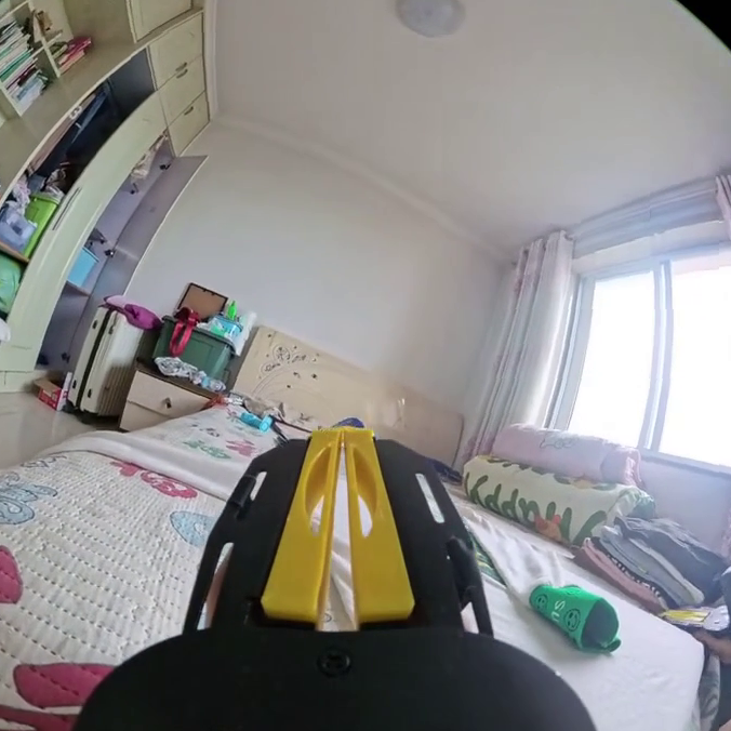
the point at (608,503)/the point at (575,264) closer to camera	the point at (608,503)
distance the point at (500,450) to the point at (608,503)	1.5 m
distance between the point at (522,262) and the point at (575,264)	1.0 m
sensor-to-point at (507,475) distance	2.6 m
